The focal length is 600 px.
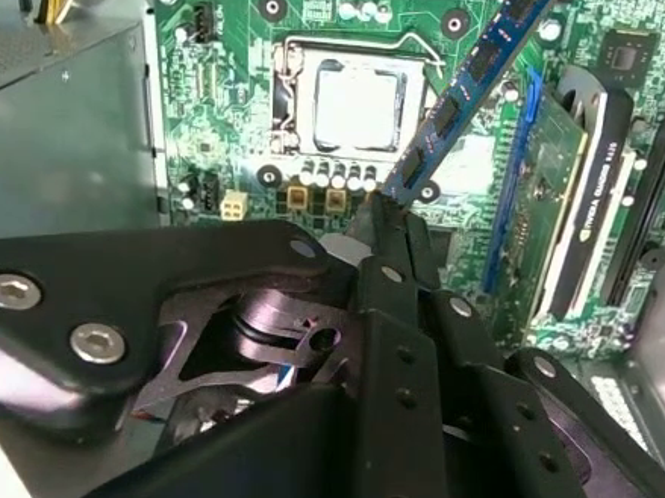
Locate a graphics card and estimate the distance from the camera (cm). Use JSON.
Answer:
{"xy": [573, 209], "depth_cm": 20.7}

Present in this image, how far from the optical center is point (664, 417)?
28.0 cm

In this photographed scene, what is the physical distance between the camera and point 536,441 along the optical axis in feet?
0.282

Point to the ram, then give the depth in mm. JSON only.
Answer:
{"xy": [482, 73], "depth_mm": 167}

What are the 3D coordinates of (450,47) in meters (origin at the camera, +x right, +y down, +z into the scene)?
(0.049, -0.084, 0.251)

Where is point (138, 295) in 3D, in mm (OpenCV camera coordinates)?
(-26, 6, 82)

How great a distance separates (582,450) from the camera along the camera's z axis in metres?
0.103

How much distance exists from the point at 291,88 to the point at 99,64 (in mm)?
78

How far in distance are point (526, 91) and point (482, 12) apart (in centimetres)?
3.7

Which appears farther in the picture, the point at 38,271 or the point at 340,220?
the point at 340,220

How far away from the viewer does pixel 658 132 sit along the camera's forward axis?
0.259m

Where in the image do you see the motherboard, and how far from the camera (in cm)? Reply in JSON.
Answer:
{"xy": [241, 50], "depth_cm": 25.9}

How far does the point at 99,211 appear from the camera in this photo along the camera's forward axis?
239 millimetres

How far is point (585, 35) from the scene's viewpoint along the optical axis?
0.803ft

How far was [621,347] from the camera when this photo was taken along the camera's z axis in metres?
0.317

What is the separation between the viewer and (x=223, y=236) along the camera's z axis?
10.5 cm

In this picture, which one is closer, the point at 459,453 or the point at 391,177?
the point at 459,453

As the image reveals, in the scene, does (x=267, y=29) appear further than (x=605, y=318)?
No

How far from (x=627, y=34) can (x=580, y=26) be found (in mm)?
19

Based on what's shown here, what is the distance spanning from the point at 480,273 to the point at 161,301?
0.240 meters
